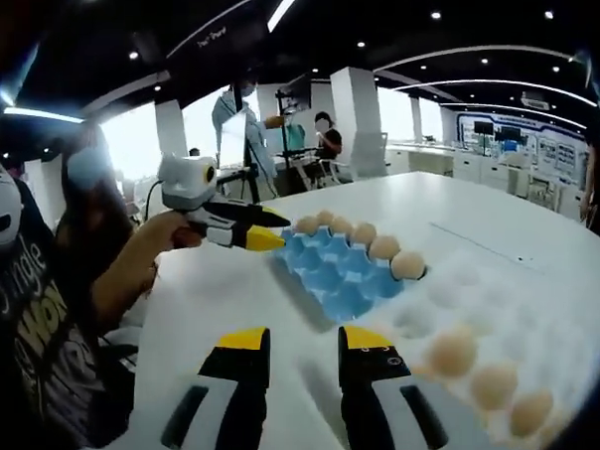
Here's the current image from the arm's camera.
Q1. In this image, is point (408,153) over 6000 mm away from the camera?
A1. No

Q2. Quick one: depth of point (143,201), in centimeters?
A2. Roughly 306.8 cm from the viewpoint.

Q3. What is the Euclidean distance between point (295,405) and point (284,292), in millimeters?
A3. Roughly 159 mm in a straight line.

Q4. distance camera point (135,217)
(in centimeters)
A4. That's 301.2 cm.

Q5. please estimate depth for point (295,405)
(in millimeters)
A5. Close to 124 mm.

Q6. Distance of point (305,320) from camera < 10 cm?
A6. No

